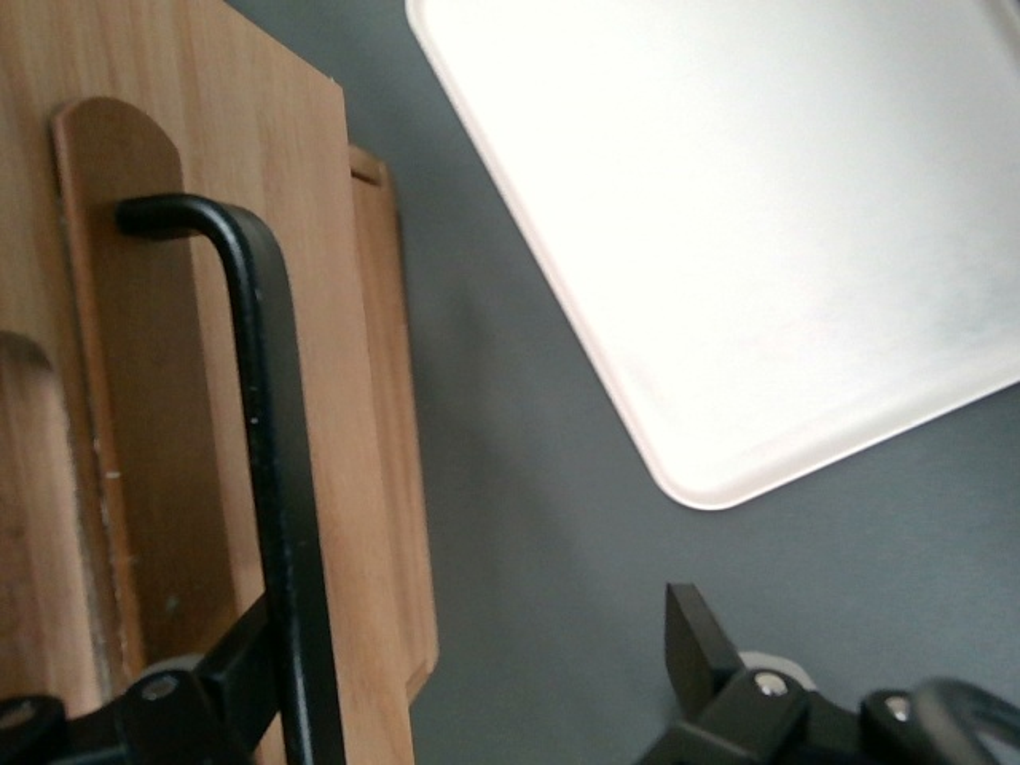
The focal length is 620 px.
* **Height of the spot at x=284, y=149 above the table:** 20.4 centimeters
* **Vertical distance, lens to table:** 38.6 centimeters
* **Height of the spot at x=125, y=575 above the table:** 28.6 centimeters
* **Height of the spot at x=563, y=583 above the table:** 0.0 centimeters
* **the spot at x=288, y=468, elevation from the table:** 27.8 centimeters
